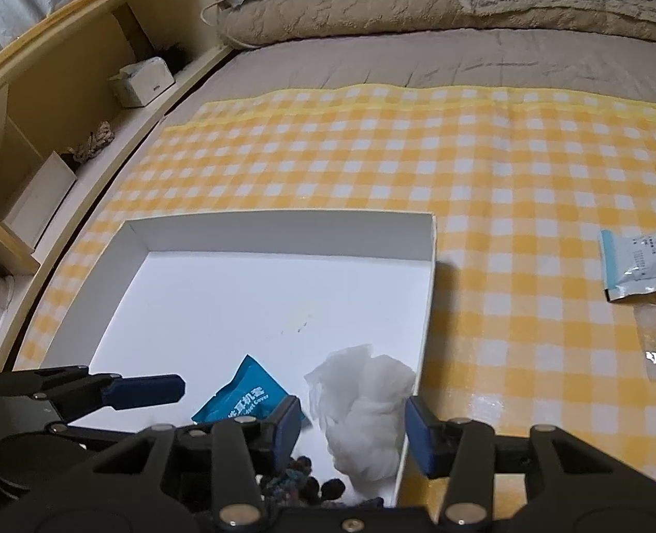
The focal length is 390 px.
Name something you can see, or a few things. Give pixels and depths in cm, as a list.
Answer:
- white wad [363, 415]: 19.6 cm
- yellow checked cloth [503, 166]: 33.7 cm

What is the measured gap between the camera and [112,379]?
19.2 cm

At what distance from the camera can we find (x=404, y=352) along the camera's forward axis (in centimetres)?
25.2

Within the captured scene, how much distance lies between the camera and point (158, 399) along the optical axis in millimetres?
201

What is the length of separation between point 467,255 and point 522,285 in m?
0.052

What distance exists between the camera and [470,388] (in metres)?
0.221

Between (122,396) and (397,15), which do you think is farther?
(397,15)

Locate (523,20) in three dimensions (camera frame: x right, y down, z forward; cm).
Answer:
(34.2, -46.6, 53.6)

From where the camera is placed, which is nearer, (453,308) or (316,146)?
(453,308)

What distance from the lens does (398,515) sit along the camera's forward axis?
2.04 inches

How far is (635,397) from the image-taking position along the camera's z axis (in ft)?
0.568

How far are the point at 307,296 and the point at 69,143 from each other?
0.716m

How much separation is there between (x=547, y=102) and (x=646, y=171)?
15.2 cm

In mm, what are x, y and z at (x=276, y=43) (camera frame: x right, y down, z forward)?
(-122, -497, 750)

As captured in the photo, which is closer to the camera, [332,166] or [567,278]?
[567,278]

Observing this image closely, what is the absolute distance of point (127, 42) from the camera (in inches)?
30.66

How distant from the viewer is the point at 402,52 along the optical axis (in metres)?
0.573

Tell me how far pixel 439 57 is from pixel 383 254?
1.364 feet
